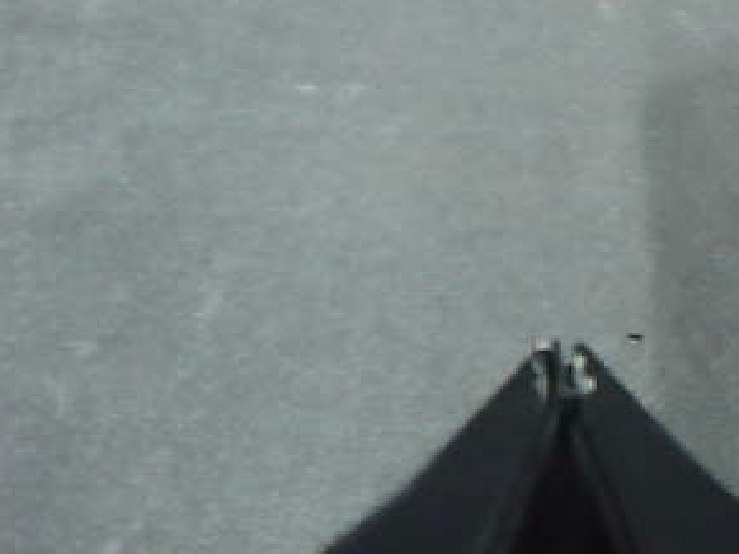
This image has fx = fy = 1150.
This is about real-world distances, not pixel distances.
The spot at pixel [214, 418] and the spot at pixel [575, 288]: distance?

0.100m

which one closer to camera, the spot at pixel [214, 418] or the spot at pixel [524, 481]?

The spot at pixel [524, 481]

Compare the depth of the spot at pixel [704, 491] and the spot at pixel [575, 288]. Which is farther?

The spot at pixel [575, 288]

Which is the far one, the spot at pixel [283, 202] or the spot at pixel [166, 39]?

The spot at pixel [166, 39]

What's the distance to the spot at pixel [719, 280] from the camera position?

0.315m

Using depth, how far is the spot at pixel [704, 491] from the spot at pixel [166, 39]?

0.376m

